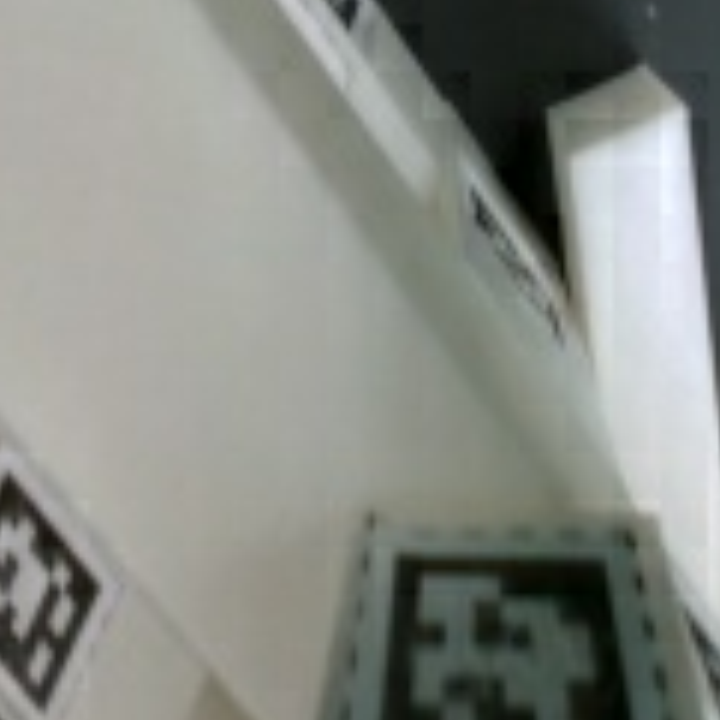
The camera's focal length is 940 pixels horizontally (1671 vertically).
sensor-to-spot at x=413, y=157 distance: 15.8 cm
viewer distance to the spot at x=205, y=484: 9.4 cm
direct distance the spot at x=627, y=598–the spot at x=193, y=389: 4.2 cm
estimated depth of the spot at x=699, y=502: 16.7 cm
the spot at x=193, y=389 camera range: 9.3 cm
